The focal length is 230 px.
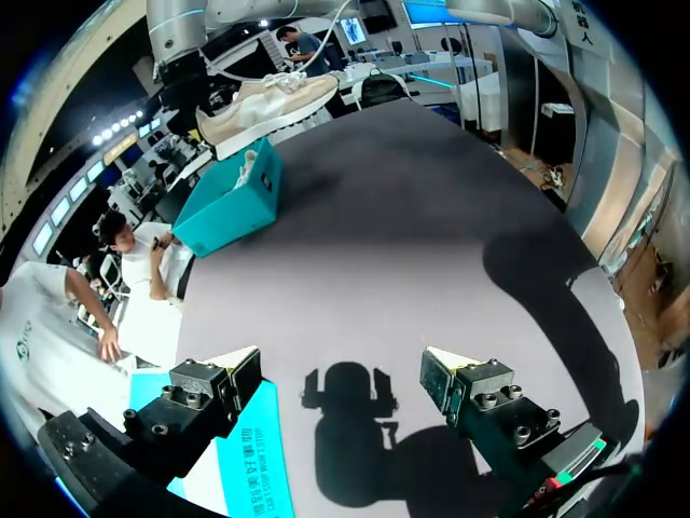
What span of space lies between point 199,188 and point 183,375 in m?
0.86

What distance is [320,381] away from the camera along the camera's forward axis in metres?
0.31

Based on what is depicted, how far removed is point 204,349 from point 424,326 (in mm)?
459

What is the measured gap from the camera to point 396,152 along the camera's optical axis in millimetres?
597

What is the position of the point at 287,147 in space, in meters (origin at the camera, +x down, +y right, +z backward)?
(-0.528, -0.250, -0.913)

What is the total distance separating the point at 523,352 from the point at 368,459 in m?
0.26

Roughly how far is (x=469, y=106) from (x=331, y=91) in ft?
6.44

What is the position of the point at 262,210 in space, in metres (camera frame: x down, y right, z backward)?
(-0.138, -0.207, -0.554)

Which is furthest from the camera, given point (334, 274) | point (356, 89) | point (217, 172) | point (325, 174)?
point (356, 89)

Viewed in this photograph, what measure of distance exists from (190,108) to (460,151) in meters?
0.65

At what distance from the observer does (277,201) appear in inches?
25.17

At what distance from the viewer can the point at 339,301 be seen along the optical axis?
386 millimetres

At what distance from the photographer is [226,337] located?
0.42 metres

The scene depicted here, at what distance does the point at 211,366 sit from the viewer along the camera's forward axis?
7.2 cm

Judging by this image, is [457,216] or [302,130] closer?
[457,216]

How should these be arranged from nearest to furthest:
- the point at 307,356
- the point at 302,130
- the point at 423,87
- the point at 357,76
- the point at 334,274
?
the point at 307,356, the point at 334,274, the point at 357,76, the point at 302,130, the point at 423,87

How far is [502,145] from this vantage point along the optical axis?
155.1 centimetres

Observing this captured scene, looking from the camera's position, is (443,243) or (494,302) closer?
(494,302)

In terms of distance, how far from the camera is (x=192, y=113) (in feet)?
0.93

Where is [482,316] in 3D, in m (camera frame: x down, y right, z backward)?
(0.077, 0.207, -0.286)

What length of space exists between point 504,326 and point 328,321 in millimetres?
281

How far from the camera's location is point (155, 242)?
964 mm
